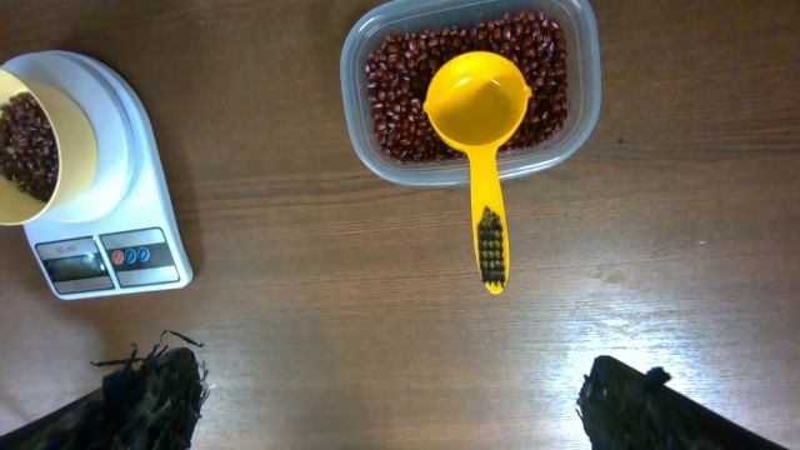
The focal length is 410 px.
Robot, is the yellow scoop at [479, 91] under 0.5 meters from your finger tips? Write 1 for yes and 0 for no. 1
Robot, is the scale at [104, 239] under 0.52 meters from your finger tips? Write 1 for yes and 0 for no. 1
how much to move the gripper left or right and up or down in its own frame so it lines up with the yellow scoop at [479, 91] right by 0.055 meters, up by 0.039 meters
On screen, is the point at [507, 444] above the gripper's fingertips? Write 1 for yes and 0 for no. 0
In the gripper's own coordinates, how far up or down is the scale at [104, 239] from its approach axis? down by 0.098 meters
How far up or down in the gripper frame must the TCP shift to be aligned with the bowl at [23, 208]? down by 0.055 meters
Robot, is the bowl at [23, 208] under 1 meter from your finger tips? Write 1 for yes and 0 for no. 1
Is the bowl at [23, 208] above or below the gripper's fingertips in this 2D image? above
